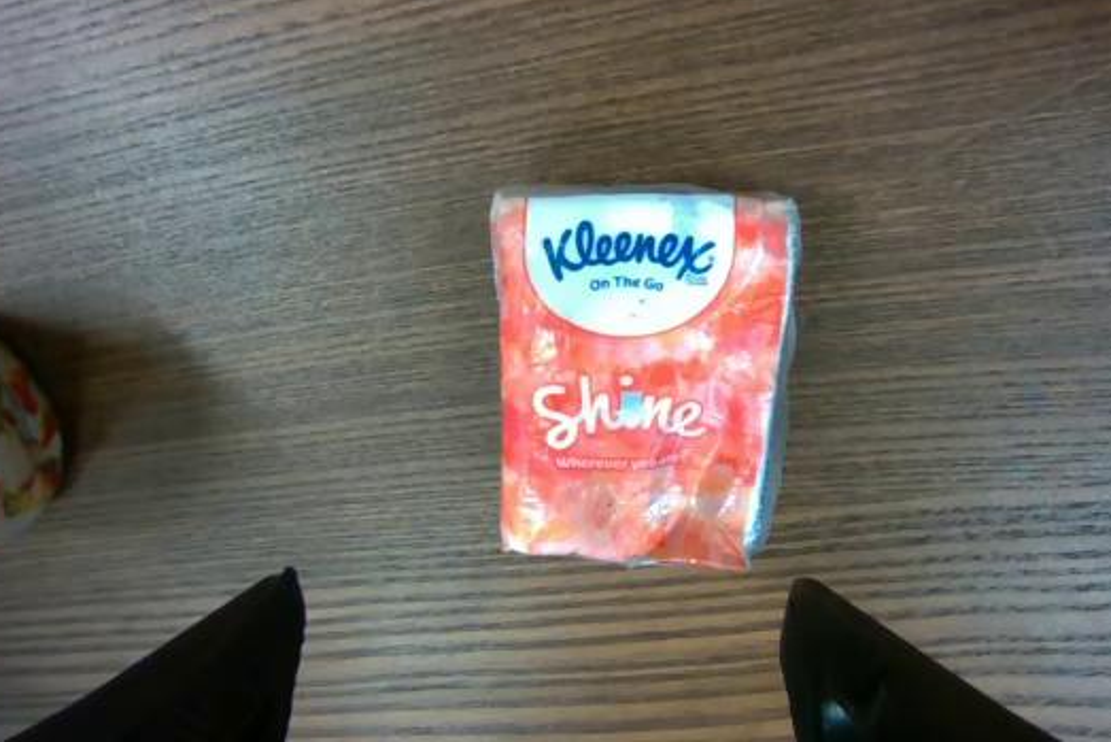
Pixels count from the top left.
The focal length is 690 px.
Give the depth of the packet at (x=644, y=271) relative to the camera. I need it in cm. 12.1 cm.
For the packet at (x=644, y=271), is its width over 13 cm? No.
